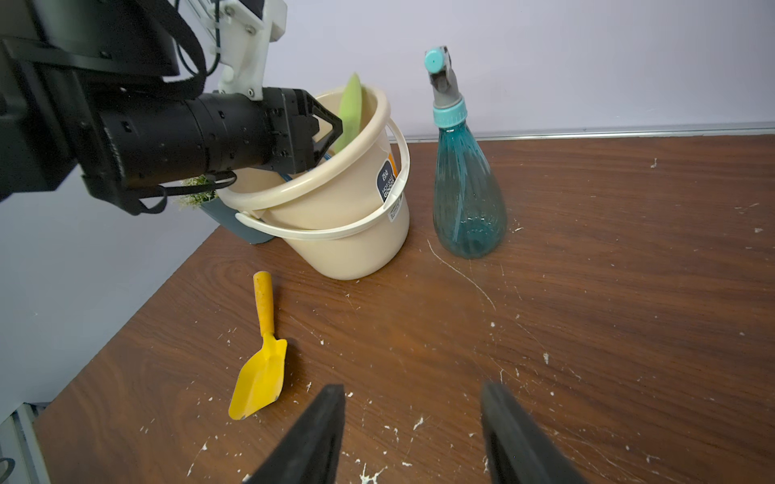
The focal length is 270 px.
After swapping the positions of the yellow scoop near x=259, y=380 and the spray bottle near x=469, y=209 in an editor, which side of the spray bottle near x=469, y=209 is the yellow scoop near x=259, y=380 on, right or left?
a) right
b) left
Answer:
a
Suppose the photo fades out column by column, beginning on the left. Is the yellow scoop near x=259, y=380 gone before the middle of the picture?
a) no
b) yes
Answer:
b
